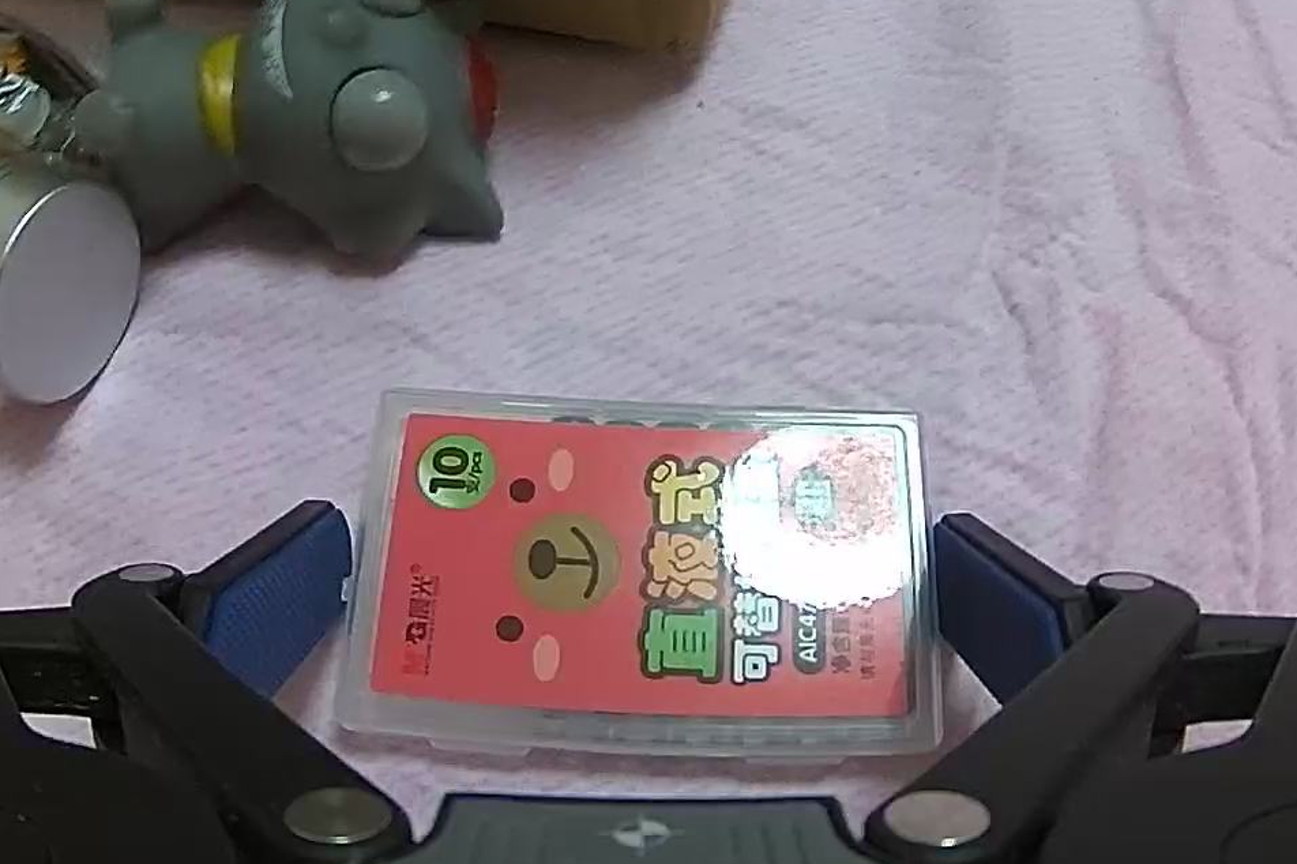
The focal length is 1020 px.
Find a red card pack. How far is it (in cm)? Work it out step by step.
Pixel: (572, 574)
Edges: (359, 566), (924, 589)
Size in the image = √((924 − 359)² + (589 − 566)²) = 565 px
Real size ≈ 7.6 cm
Distance = focal length × real size ÷ size in the image = 1020 × 7.6 ÷ 565 = 13.7 cm
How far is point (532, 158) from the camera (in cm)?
18.9
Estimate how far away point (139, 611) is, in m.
0.081
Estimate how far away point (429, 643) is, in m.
0.125
